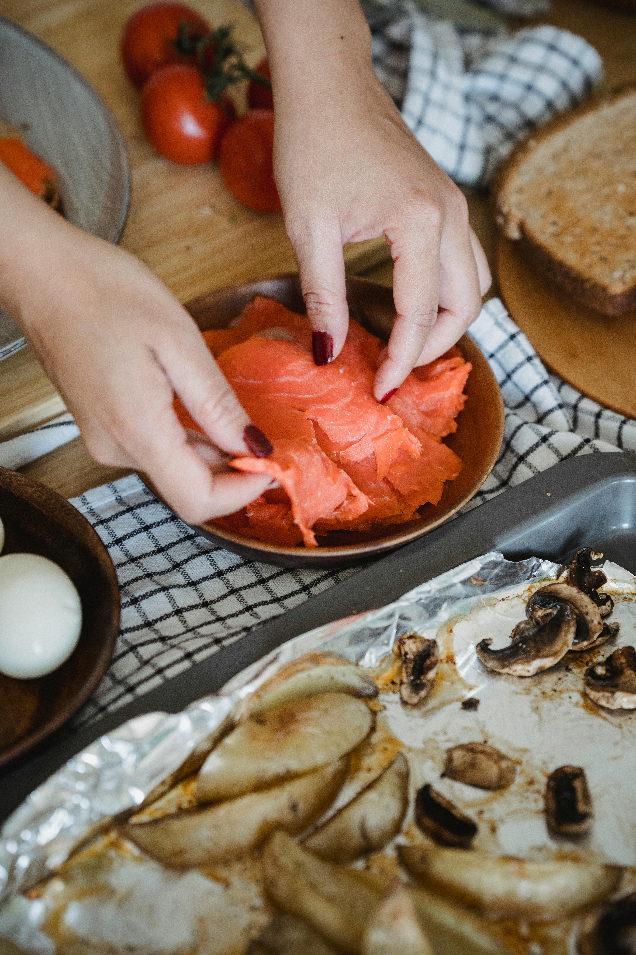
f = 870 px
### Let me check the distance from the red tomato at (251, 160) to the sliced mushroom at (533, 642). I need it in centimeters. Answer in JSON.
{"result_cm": 36}

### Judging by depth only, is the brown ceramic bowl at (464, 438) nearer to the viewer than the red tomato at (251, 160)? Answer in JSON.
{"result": true}

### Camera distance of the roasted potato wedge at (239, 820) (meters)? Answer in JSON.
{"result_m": 0.32}

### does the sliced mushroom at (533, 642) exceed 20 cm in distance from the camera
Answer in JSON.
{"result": true}

